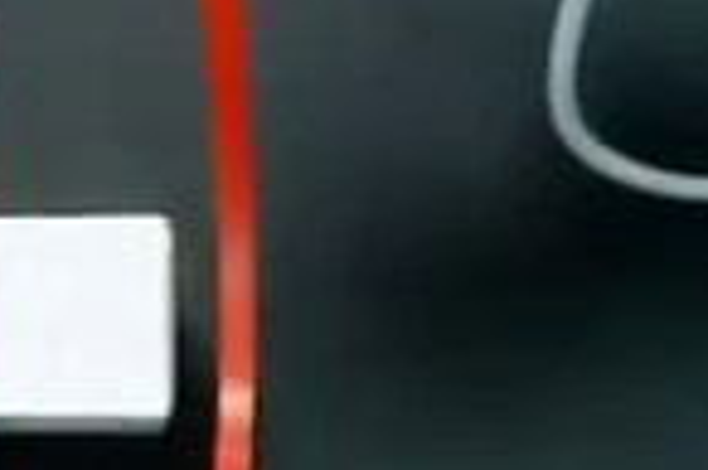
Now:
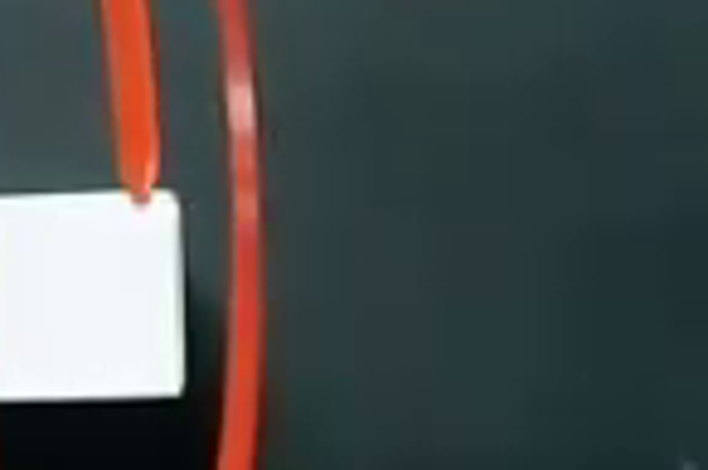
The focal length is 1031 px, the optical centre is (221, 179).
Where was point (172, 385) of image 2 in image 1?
[160, 406]
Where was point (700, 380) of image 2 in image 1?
[694, 431]
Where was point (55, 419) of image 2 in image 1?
[39, 450]
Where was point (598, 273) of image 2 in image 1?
[591, 323]
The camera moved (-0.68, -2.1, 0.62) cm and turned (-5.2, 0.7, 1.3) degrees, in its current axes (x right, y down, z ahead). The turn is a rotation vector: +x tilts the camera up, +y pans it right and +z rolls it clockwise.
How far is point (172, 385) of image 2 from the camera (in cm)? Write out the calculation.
Same point in image 1: (160, 406)
Lens distortion: small
Without the rotation = (160, 406) rotated by (5.2, -0.7, -1.3) degrees = (152, 311)
Shift in y = 311 − 385 = -74 px
Pixels from centre = 311 − 179 = 132 px
Depth = (focal length × move down − pixels from centre × move ahead) / shift = (1031 × (-2.1) − 132 × 0.62) / (-74) = (-2165.1 − 81.84) / (-74) = -2246.94 / (-74) = 30.4 cm
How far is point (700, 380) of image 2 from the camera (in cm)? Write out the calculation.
Same point in image 1: (694, 431)
Lens distortion: too large to triangulate
Estimated depth ≈ 42.3 cm
